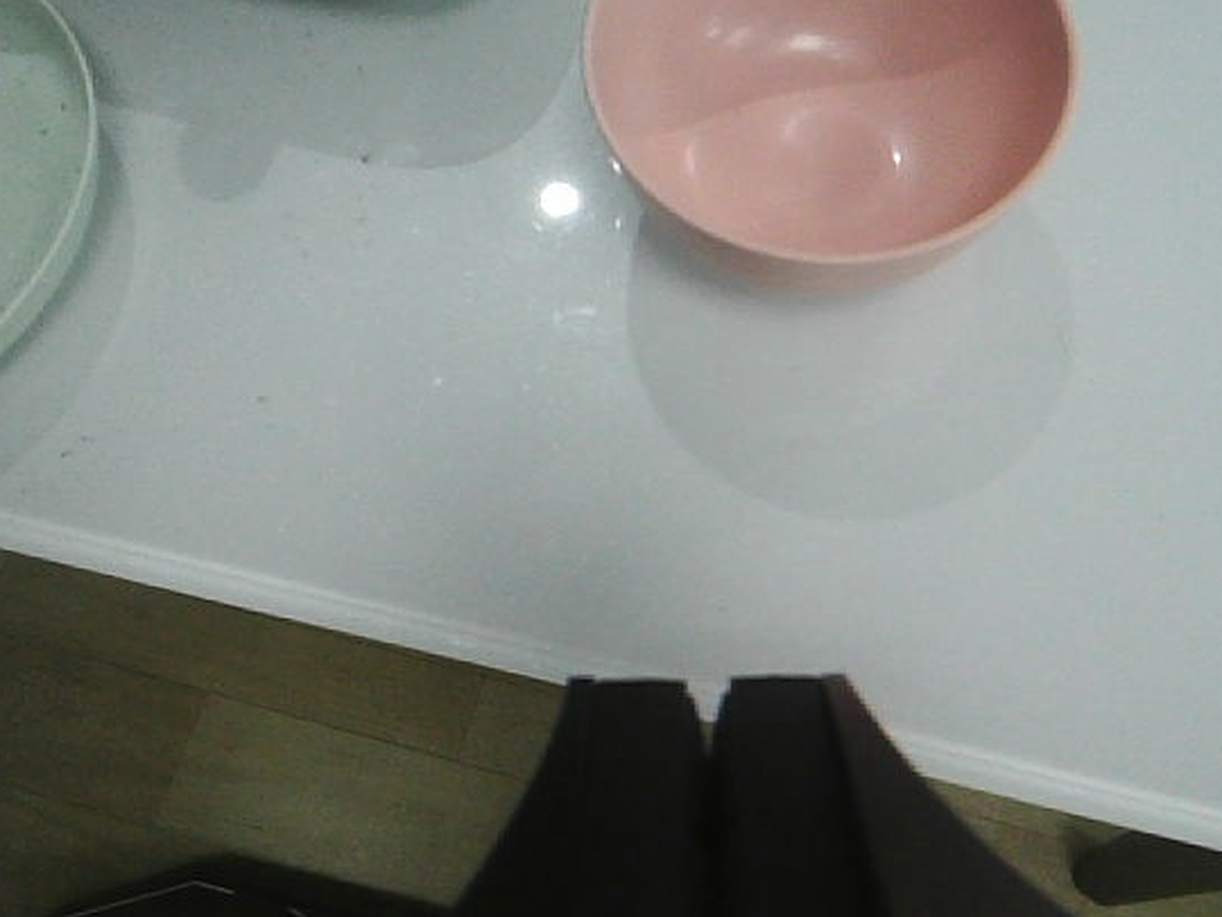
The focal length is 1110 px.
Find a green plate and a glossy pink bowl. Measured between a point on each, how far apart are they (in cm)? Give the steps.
Green plate: pixel (32, 107), depth: about 36.1 cm
Glossy pink bowl: pixel (833, 107), depth: about 35.5 cm
Gap across the image: about 25.7 cm
Depth gap = 36.1 - 35.5 = 0.6 cm
Total distance = sqrt(gap across the image^2 + depth gap^2) = sqrt(25.7^2 + 0.6^2) = 25.7 cm
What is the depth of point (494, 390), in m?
0.333
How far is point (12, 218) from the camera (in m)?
0.346
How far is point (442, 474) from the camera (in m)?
0.322
